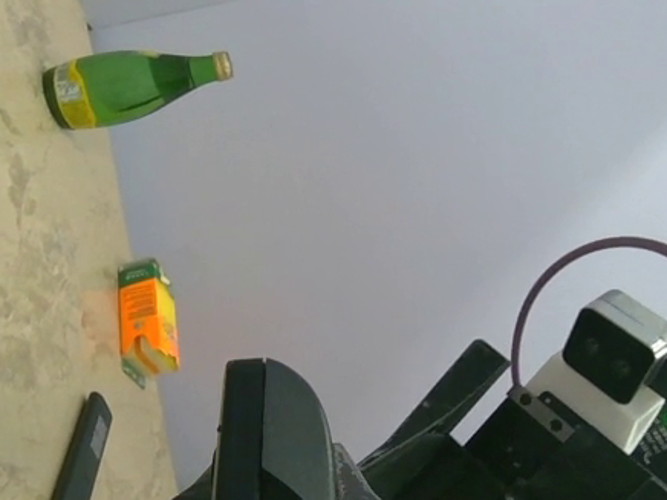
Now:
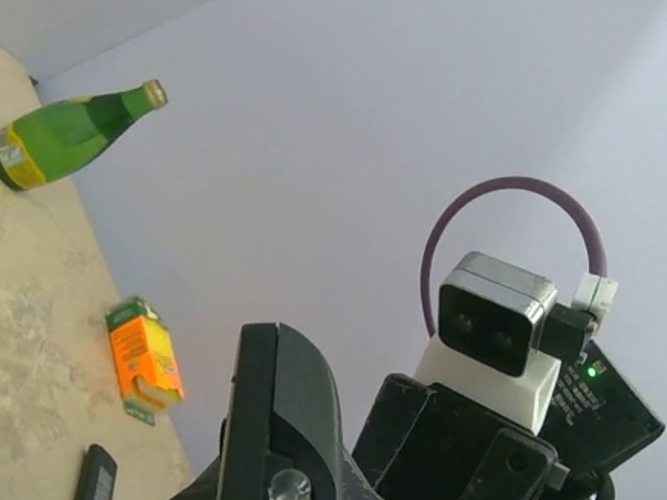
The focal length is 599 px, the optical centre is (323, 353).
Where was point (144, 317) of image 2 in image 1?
[157, 280]
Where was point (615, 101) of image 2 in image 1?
[636, 174]
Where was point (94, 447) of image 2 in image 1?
[94, 395]
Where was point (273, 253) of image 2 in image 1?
[290, 245]
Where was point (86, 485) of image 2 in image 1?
[83, 430]
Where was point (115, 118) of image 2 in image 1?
[177, 80]
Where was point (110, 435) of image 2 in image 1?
[108, 387]
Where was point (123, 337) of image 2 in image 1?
[133, 295]
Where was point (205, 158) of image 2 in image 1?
[243, 140]
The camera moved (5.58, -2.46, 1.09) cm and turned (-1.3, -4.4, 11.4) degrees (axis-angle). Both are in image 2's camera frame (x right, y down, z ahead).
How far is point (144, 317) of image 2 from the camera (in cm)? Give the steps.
Match in image 1: (157, 280)
Lens distortion: small
Without the rotation = (157, 280) rotated by (1.3, 4.4, -11.4) degrees = (193, 297)
Parallax in x = 193 - 144 = 49 px
Pixels from centre = 193 - 323 = -130 px
Depth = (focal length · move right - pixels from centre · move ahead) / parallax = (599 · 5.58 - (-130) · 1.09) / 49 = (3342.42 - (-141.7)) / 49 = 3484.12 / 49 = 71.1 cm
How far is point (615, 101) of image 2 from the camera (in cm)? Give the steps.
Match in image 1: (636, 174)
Lens distortion: small
Without the rotation = (636, 174) rotated by (1.3, 4.4, -11.4) degrees = (654, 85)
Parallax in x = 654 - 615 = 39 px
Pixels from centre = 654 - 323 = 331 px
Depth = (focal length · move right - pixels from centre · move ahead) / parallax = (599 · 5.58 - 331 · 1.09) / 39 = (3342.42 - 360.79) / 39 = 2981.63 / 39 = 76.5 cm
